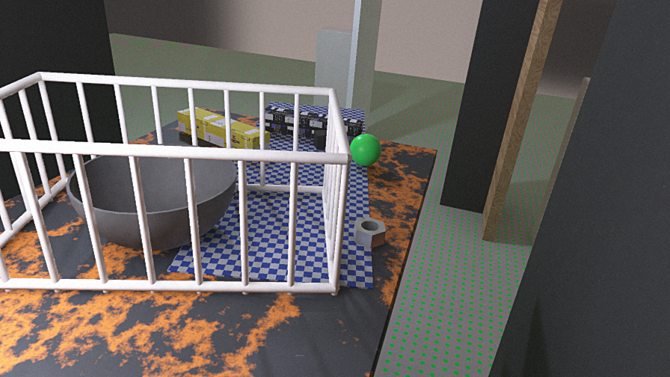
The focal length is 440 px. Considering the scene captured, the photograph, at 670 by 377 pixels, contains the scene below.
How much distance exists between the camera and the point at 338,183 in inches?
18.37

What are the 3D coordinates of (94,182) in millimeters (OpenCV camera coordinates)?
(-301, -8, 549)

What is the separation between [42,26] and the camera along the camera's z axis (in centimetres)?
86.3

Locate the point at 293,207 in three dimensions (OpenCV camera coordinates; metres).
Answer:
(-0.040, 0.018, 0.424)

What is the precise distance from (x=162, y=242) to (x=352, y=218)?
25.8 centimetres

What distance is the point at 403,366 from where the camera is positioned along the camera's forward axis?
4.616ft

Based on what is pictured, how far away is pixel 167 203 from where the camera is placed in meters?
0.605

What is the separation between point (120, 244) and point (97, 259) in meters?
0.047

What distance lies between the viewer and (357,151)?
2.484 ft

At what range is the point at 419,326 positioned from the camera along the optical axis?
157.0cm

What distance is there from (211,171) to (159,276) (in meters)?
0.170

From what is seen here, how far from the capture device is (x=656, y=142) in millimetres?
464

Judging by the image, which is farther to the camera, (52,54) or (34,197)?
(52,54)

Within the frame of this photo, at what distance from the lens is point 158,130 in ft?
2.016

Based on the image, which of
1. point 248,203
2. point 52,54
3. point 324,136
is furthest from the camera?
point 52,54

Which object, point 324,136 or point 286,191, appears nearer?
point 286,191

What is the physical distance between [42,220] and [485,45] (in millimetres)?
1954

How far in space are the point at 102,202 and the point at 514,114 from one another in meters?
1.718

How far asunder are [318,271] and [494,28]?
5.876 ft

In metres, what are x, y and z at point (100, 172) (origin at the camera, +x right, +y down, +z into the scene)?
(-0.299, -0.021, 0.559)

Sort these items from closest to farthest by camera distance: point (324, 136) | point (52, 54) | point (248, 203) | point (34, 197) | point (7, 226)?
1. point (34, 197)
2. point (7, 226)
3. point (248, 203)
4. point (324, 136)
5. point (52, 54)

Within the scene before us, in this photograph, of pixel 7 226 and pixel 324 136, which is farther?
pixel 324 136

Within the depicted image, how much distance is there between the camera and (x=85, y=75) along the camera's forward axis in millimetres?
574
